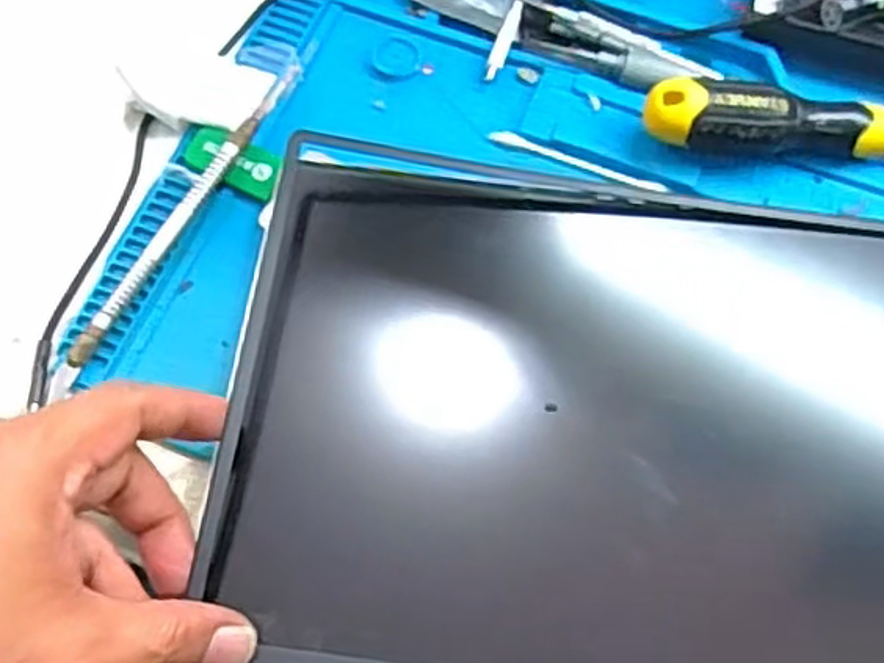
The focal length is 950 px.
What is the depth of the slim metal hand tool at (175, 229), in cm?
40.2
